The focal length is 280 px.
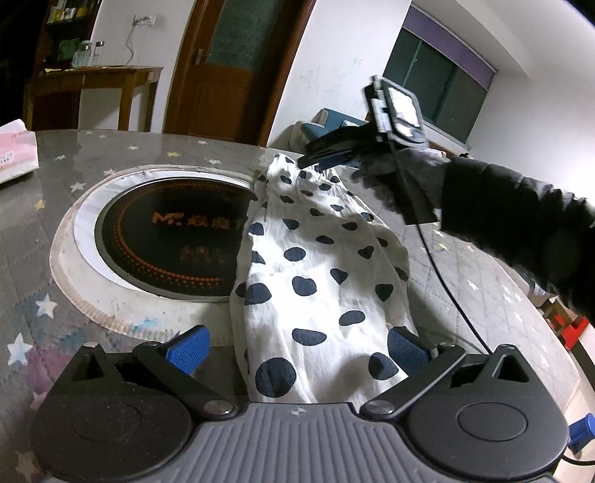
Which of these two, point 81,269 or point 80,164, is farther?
point 80,164

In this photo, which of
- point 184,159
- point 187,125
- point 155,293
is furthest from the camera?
point 187,125

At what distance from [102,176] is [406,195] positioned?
1.307 ft

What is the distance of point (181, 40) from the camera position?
4.624ft

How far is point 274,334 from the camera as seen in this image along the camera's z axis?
16.2cm

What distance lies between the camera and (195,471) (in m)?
0.036

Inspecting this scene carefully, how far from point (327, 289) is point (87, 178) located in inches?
13.52

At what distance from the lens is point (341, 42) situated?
168.0 centimetres

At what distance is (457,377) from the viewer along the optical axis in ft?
0.257

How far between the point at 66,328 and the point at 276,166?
0.372 meters

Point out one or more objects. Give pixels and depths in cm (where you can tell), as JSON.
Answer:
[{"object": "black round cooktop", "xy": [167, 238], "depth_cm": 25.0}, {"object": "pink-and-white tissue pack", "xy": [14, 152]}, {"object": "grey star-patterned table cover", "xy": [44, 208]}, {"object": "black cable", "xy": [457, 306]}]

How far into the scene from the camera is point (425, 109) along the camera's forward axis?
2.834m

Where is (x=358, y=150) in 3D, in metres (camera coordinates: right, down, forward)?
(0.072, -0.135, 0.313)

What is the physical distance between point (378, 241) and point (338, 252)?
0.194 feet

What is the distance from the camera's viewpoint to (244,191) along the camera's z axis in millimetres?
379

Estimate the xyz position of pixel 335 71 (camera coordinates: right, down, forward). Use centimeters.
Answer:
(29.0, -153.7, 183.9)

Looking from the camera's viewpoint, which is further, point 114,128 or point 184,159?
point 114,128

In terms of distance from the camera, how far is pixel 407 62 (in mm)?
2414
